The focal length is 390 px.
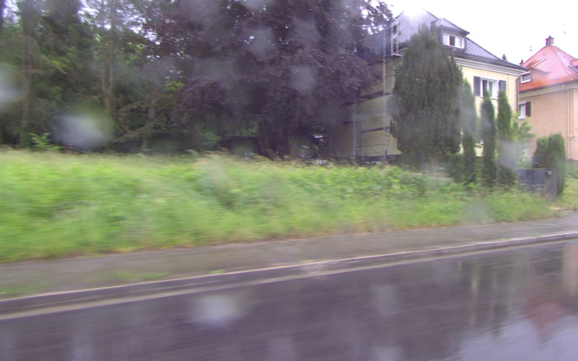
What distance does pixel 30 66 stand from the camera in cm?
3483

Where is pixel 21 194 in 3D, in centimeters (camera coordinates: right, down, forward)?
(-468, 24, 718)

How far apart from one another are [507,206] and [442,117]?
9064 millimetres

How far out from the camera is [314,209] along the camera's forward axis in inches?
334

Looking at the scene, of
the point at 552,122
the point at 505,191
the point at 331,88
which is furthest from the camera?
the point at 552,122

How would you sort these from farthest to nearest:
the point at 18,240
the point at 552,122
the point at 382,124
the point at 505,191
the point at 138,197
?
the point at 552,122
the point at 382,124
the point at 505,191
the point at 138,197
the point at 18,240

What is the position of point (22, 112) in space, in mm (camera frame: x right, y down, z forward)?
(-22893, -5670, 35035)

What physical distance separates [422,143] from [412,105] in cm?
196

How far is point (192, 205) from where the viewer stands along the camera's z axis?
804 cm

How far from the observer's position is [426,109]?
63.4 ft

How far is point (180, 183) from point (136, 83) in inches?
1636

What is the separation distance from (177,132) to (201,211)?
131 ft

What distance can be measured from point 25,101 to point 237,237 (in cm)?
3596

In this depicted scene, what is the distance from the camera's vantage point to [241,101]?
73.3 feet

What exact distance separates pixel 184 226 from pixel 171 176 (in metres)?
2.64

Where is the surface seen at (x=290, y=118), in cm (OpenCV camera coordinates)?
(13, -375, 2446)

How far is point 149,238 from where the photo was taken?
6750mm

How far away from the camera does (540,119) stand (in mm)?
32300

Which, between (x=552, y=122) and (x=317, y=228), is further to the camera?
(x=552, y=122)

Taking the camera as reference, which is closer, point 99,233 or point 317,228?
point 99,233

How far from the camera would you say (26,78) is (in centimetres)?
3485

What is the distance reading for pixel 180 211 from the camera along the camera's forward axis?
24.2 ft

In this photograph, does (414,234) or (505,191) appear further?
(505,191)
